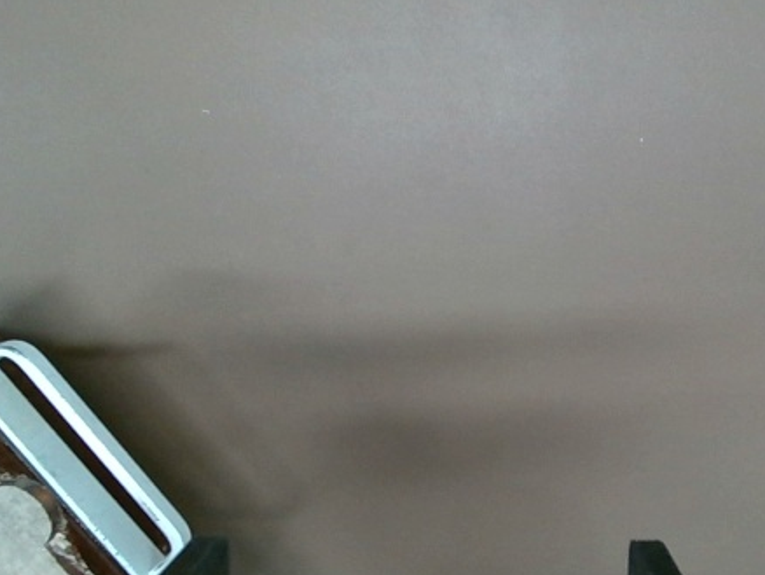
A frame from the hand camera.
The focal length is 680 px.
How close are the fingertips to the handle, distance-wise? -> 12.7 in
